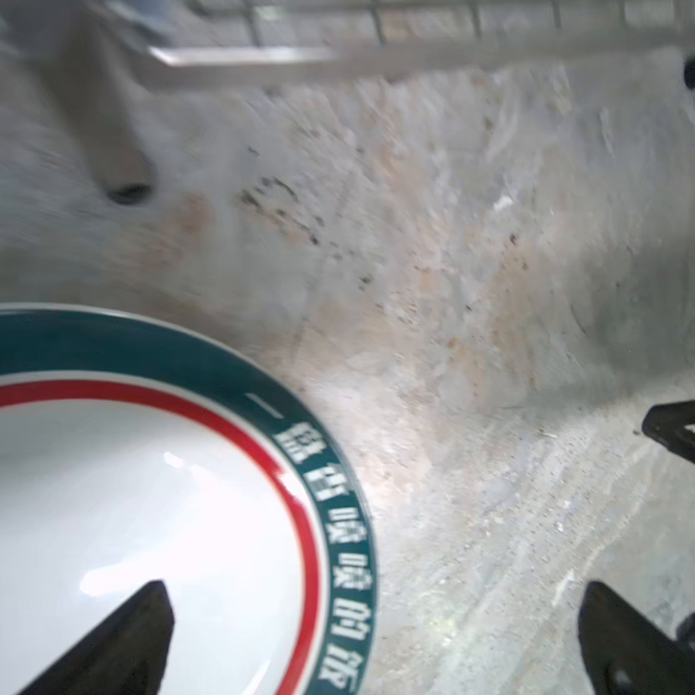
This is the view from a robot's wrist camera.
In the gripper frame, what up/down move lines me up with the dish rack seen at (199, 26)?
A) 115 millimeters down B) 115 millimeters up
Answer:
B
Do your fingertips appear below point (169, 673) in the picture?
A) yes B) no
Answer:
B
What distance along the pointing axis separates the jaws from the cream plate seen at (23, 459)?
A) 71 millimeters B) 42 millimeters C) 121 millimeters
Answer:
B
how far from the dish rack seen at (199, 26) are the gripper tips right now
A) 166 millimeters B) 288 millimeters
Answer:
A
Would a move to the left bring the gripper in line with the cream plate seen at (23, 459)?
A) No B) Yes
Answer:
B
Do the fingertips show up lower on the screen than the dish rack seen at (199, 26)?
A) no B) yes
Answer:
B
